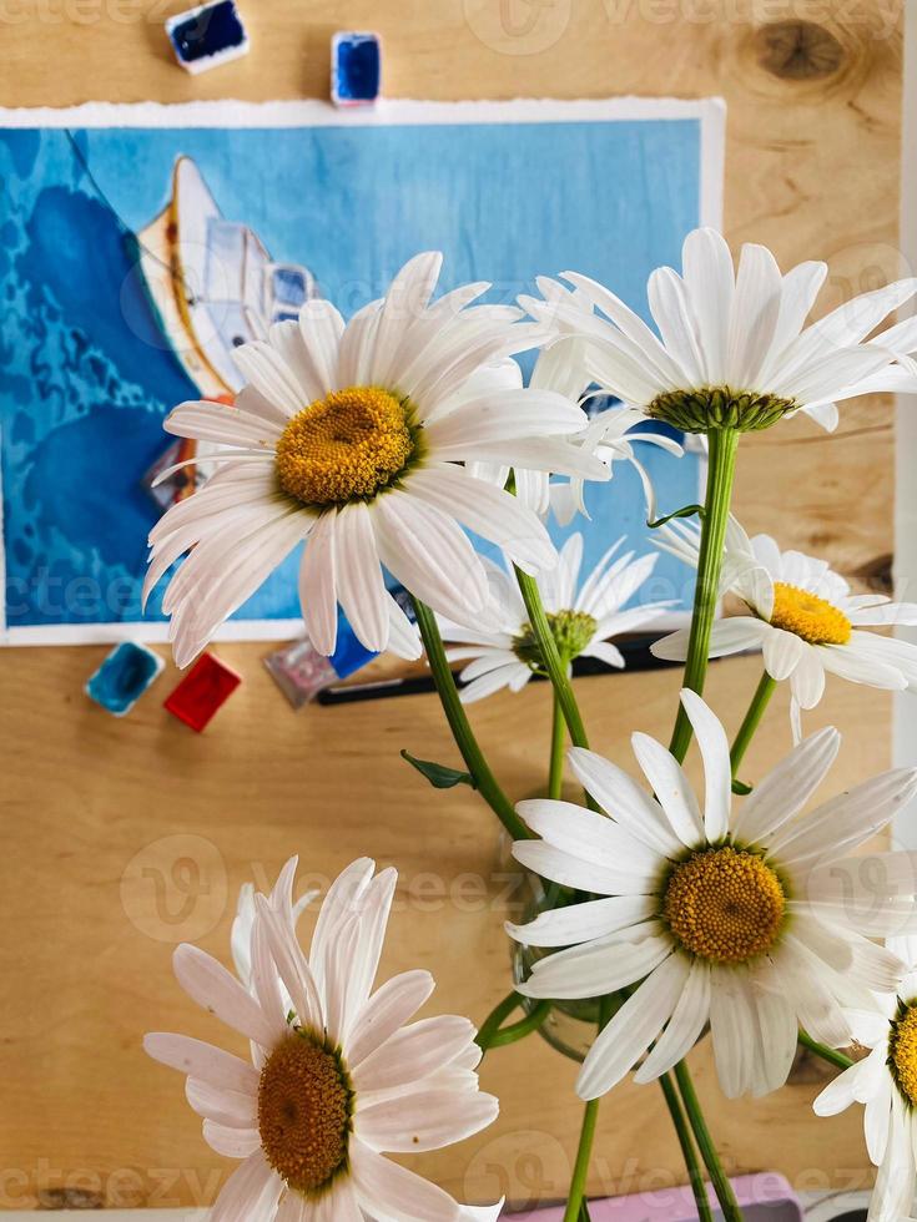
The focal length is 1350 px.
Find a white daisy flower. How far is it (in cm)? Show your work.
Pixel: (366, 466)
Edge pixels: (145, 594), (530, 343)
Size in the image = √((530 - 145)² + (594 - 343)²) = 460 px
Actual size ≈ 7.8 cm
Distance from the camera = focal length × actual size / size in the image = 1350 × 7.8 / 460 = 22.9 cm
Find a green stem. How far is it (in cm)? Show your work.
Pixel: (706, 574)
Edge pixels: (679, 761), (726, 429)
Size in the image = √((726 - 679)² + (761 - 429)²) = 335 px
Actual size ≈ 6.1 cm
Distance from the camera = focal length × actual size / size in the image = 1350 × 6.1 / 335 = 24.6 cm
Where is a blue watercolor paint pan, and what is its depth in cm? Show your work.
Pixel: (124, 677)
Edge pixels: (97, 703), (151, 650)
Size in the image = √((151 - 97)² + (703 - 650)²) = 76 px
Actual size ≈ 2.1 cm
Distance from the camera = focal length × actual size / size in the image = 1350 × 2.1 / 76 = 37.3 cm
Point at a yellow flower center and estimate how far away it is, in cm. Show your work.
Pixel: (305, 1112)
Edge pixels: (300, 1034), (308, 1193)
Size in the image = √((308 - 300)² + (1193 - 1034)²) = 159 px
Actual size ≈ 2.8 cm
Distance from the camera = focal length × actual size / size in the image = 1350 × 2.8 / 159 = 23.8 cm
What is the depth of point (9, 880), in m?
0.380
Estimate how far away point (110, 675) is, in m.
0.376
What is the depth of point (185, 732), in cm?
37.9
